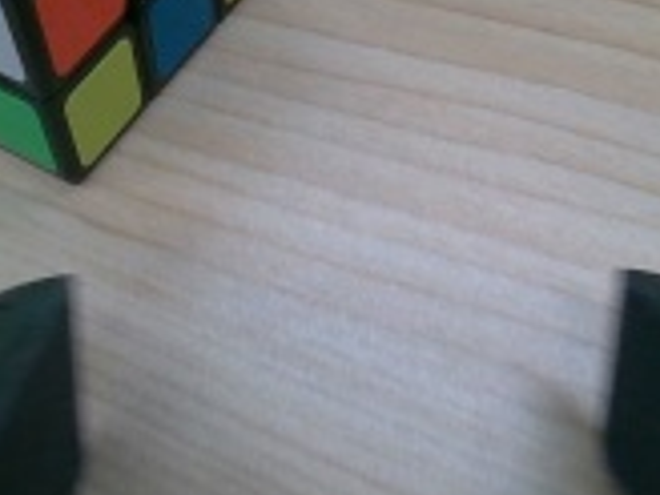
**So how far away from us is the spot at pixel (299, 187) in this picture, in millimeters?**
The depth is 126 mm.

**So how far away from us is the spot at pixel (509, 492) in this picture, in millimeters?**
The depth is 105 mm.

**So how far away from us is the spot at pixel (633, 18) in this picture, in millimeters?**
The depth is 147 mm.

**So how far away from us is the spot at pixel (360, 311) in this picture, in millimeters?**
The depth is 116 mm.

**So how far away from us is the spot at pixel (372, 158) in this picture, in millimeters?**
The depth is 129 mm.

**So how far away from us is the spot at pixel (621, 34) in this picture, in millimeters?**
The depth is 145 mm.

